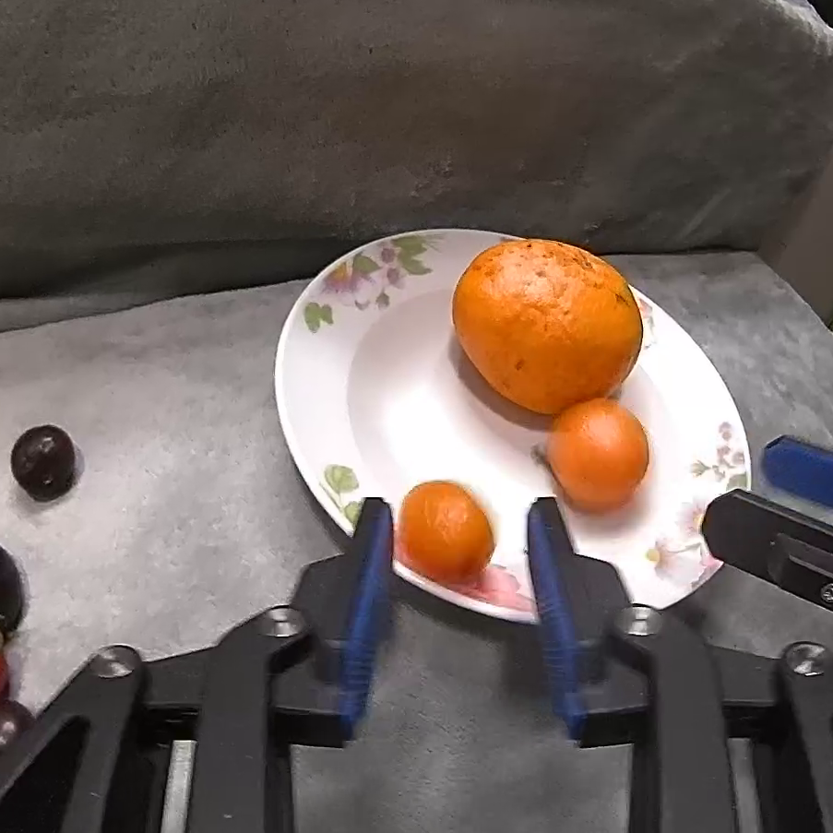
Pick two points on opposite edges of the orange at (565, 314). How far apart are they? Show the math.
Actual span ≈ 6.6 cm
Edges: (465, 352), (630, 290)
Apparent span = sqrt((630 - 465)^2 + (352 - 290)^2) = 176 px
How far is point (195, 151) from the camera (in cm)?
17.6
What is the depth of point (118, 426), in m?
0.174
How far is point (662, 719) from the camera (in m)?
0.058
